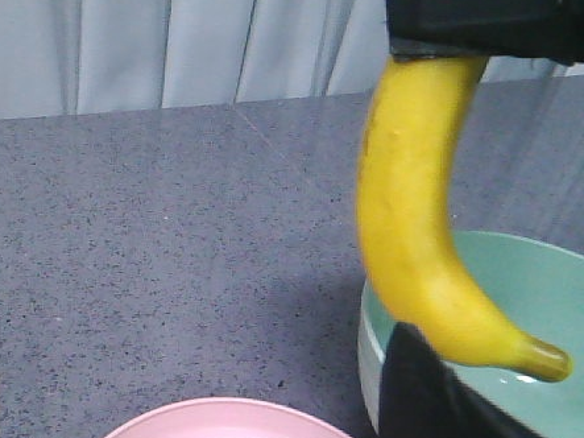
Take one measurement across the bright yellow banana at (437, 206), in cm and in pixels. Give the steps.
Actual span ≈ 13.6 cm
Opposite edges: (397, 63), (481, 364)
Apparent span = sqrt((481 - 397)^2 + (364 - 63)^2) = 313 px
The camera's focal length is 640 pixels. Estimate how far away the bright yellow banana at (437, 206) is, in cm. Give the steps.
Distance = focal length * actual span / apparent span = 640 * 13.6 / 313 = 27.8 cm
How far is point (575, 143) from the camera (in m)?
0.782
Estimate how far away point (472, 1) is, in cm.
24.5
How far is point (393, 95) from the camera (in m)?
0.273
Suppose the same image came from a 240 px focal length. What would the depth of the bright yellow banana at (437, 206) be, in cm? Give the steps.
Distance = focal length * actual span / apparent span = 240 * 13.6 / 313 = 10.4 cm
